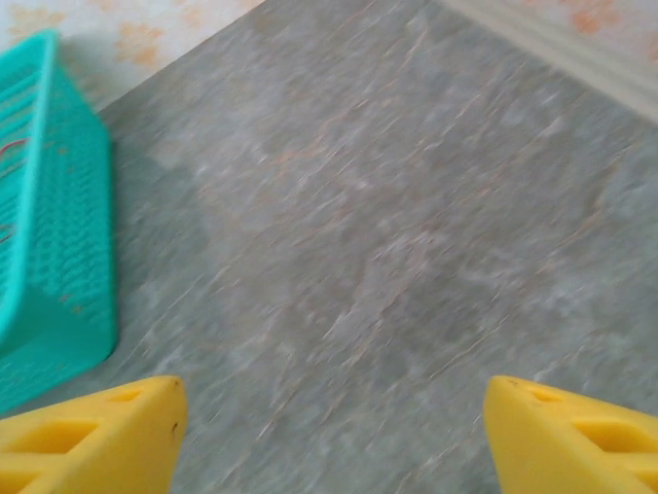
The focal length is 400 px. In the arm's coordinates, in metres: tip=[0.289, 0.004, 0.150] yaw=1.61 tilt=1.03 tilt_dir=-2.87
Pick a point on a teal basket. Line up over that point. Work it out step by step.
Teal basket: pixel (58, 318)
Going straight down, the gripper lands at: (433, 441)
Offset right in the image ≈ -0.204 m
Offset up in the image ≈ 0.068 m
Image right, in the arm's axes = (cos(yaw), sin(yaw)) = (cos(1.61), sin(1.61)) = (-0.039, 0.999)
Image up, in the arm's axes = (-sin(yaw), cos(yaw)) = (-0.999, -0.039)
Move = offset right × image right + offset up × image up = -0.204 × (-0.039, 0.999) + 0.068 × (-0.999, -0.039) = (-0.060, -0.206) m
New position = tip + move = (0.289, 0.004) + (-0.060, -0.206) = (0.229, -0.202) m
Distance to move = √((-0.060)² + (-0.206)²) = 0.215 m
Lined up before moving (within 0.02 m)? 0.215 ≥ 0.02, so no
